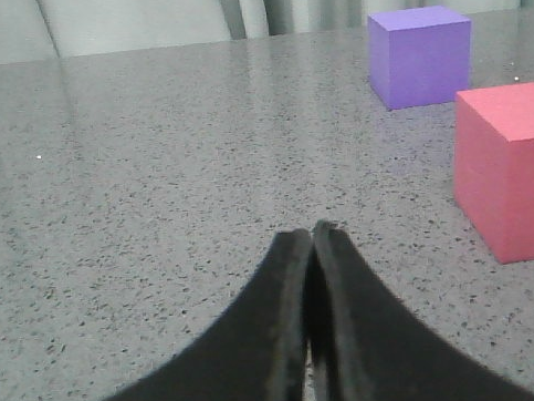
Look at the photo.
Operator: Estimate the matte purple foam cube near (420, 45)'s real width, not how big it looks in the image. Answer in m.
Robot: 0.079 meters
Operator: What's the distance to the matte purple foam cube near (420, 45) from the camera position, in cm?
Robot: 38.3 centimeters
